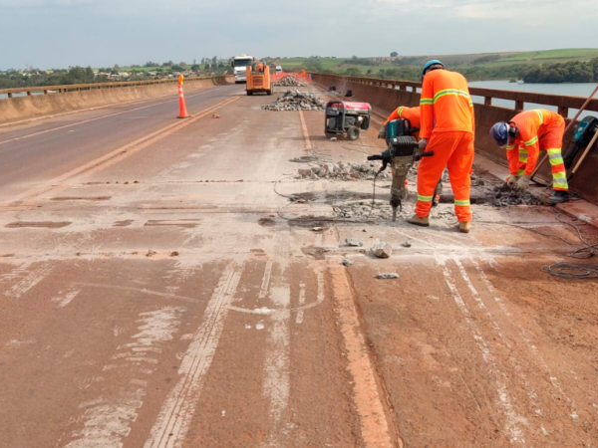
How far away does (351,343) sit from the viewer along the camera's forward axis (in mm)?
3470

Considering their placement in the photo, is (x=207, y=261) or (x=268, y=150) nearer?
(x=207, y=261)

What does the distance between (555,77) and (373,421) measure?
8.80 meters

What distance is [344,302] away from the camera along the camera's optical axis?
410cm

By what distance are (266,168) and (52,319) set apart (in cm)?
592

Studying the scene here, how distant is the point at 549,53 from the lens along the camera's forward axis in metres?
18.5

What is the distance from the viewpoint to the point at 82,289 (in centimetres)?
444

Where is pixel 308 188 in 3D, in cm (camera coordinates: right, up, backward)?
(14, 53, -790)

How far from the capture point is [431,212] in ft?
21.8

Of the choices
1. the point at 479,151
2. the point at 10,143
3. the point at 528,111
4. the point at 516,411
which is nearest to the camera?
the point at 516,411

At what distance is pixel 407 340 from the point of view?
3.51m

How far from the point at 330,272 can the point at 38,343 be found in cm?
236

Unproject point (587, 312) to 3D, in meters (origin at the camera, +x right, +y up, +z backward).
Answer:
(2.20, -0.67, -3.94)

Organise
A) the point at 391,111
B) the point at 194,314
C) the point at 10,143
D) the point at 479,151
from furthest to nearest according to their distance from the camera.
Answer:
the point at 391,111 → the point at 10,143 → the point at 479,151 → the point at 194,314

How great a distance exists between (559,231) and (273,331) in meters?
3.90

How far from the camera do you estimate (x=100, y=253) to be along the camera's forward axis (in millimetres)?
5282

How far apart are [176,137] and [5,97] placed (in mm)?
11295

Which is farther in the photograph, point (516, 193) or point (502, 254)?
point (516, 193)

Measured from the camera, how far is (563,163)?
7.07 metres

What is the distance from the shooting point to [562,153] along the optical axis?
7.86 metres

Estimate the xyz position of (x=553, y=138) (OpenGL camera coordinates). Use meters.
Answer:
(3.51, 1.17, -7.14)

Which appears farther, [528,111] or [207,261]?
[528,111]

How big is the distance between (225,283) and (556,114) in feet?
17.8
